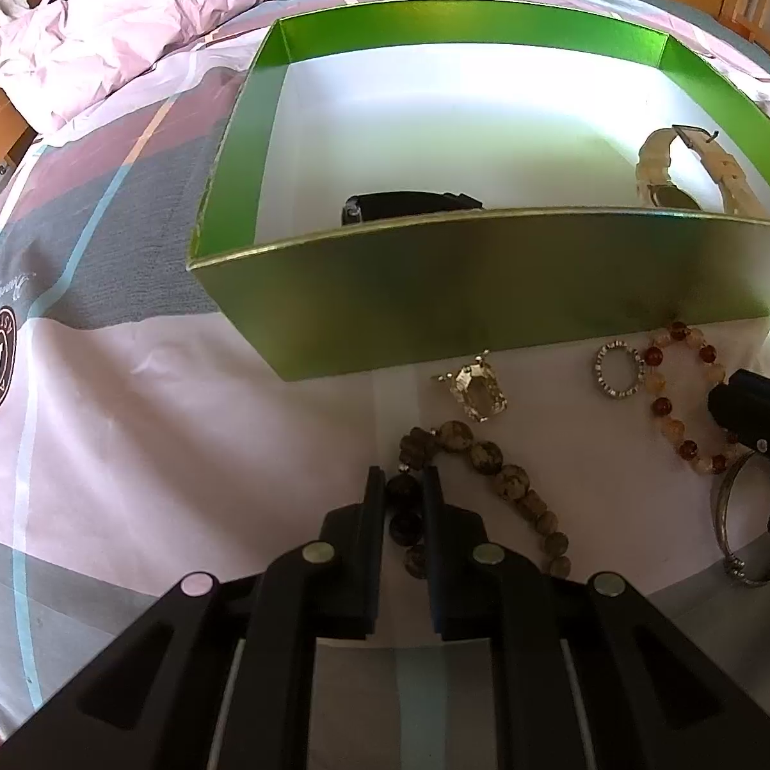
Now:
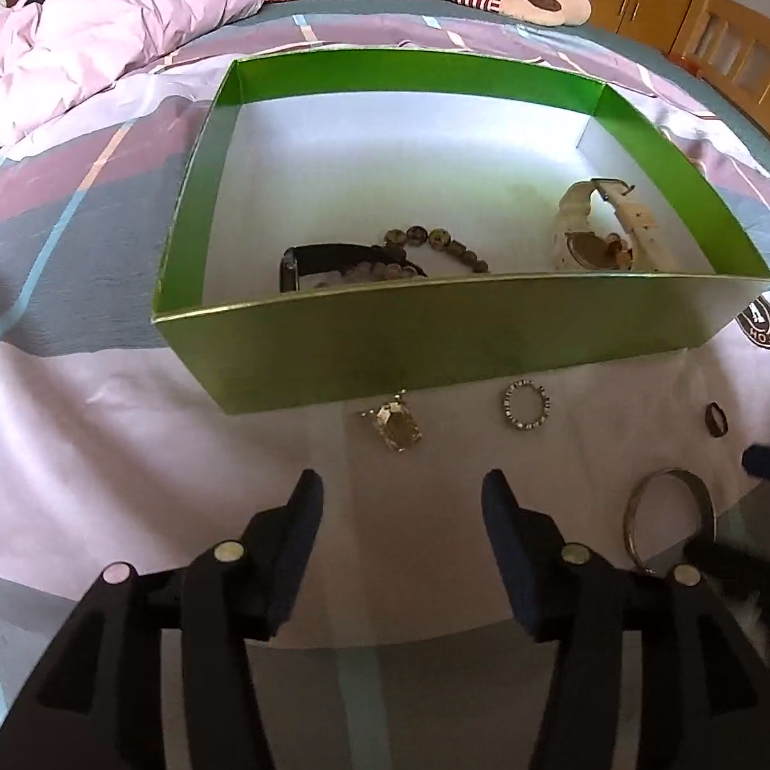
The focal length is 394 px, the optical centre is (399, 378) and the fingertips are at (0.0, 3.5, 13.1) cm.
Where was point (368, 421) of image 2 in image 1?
[445, 387]
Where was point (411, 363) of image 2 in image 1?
[490, 321]
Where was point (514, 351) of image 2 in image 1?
[601, 308]
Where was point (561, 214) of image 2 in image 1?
[641, 164]
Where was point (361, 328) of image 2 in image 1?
[437, 273]
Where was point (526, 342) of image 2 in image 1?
[612, 298]
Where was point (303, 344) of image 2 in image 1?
[367, 294]
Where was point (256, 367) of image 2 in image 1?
[314, 322]
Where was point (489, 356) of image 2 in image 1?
[574, 314]
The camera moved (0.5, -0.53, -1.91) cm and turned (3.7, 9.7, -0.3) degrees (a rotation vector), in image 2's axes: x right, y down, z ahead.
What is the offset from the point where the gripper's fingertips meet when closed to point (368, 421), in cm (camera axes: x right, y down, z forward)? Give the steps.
Same point in image 1: (445, 387)
Lens distortion: small
Without the rotation = (445, 387) rotated by (-3.7, -9.7, 0.3) degrees = (378, 413)
Shift in x = 378 - 368 = 10 px
Pixels from centre = 378 - 399 = -21 px
Depth = (focal length * move right - pixels from centre * move ahead) / shift = (394 * 0.5 - (-21) * (-1.91)) / 10 = (197 - 40.11) / 10 = 156.89 / 10 = 15.7 cm
Right of the camera = (x - centre x) * depth / focal length = (368 - 399) * 15.7 / 394 = -1.2 cm
Down from the camera = (y - centre y) * depth / focal length = (421 - 378) * 15.7 / 394 = 1.7 cm
Offset = (right, down, depth) - fingertips = (-1.2, 1.7, 15.7) - (0.0, 3.5, 13.1) = (-1.2, -1.8, 2.6) cm
Would the fingertips close on that exact spot? no
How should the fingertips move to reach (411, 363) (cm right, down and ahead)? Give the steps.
Same point in image 1: (490, 321)
Lens distortion: too large to triangulate
Depth by eye ≈ 14.2 cm
Right of the camera = (x - centre x) * depth / focal length = (411 - 399) * 14.2 / 394 = 0.4 cm
Down from the camera = (y - centre y) * depth / focal length = (363 - 378) * 14.2 / 394 = -0.5 cm
Offset = (right, down, depth) - fingertips = (0.4, -0.5, 14.2) - (0.0, 3.5, 13.1) = (0.4, -4.0, 1.1) cm
Would the fingertips close on that exact spot? no
